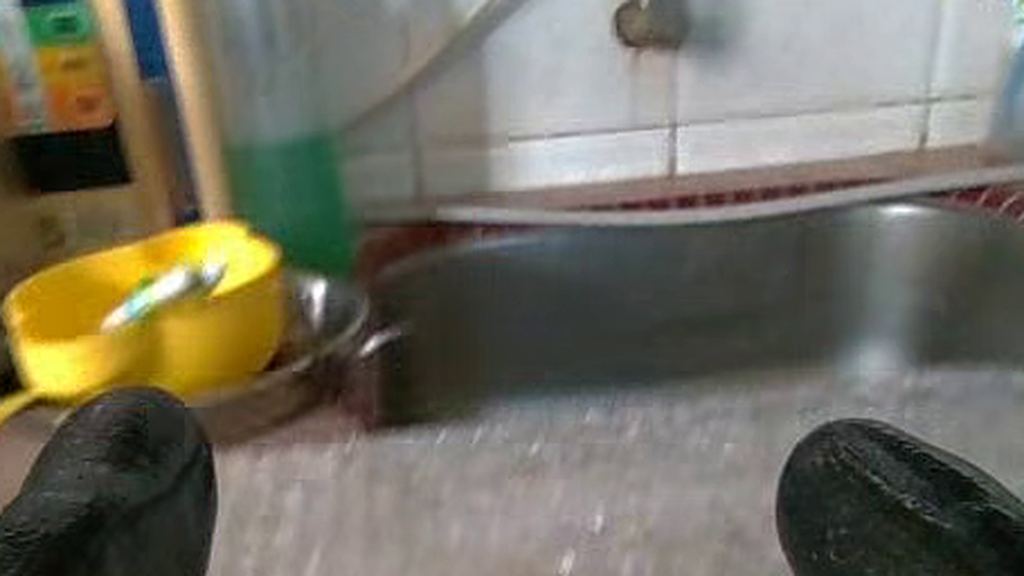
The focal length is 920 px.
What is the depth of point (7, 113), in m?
0.47
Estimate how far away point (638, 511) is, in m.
0.26
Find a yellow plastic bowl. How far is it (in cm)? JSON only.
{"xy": [199, 345], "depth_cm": 33.2}
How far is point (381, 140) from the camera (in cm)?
67.1
